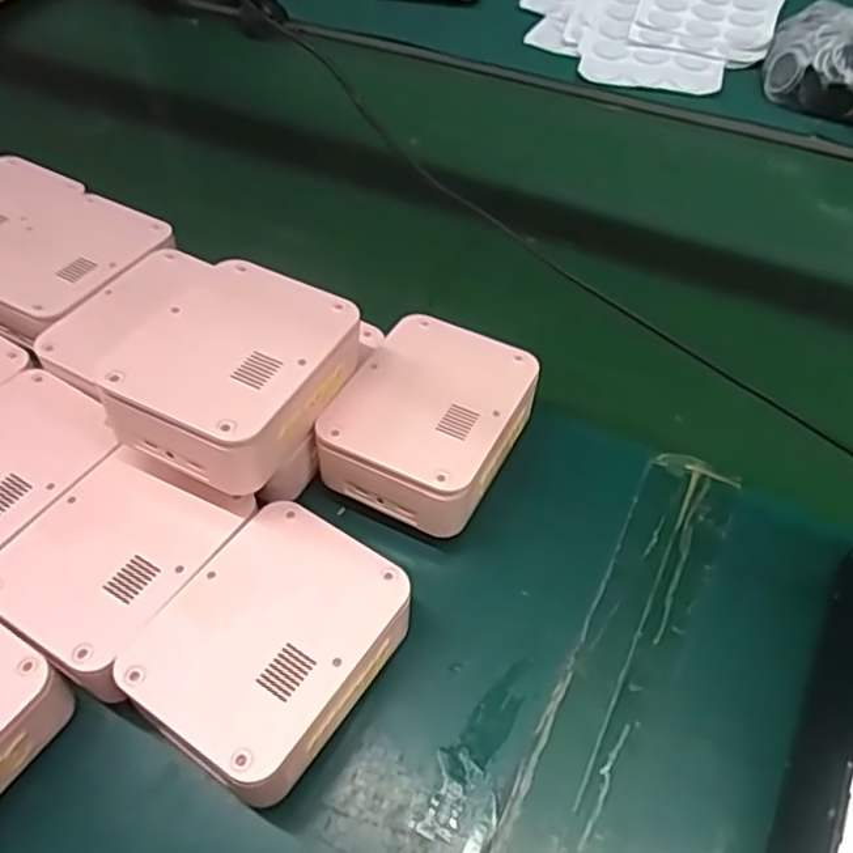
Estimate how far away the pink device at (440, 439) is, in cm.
47.1
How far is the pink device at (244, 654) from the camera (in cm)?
39.6
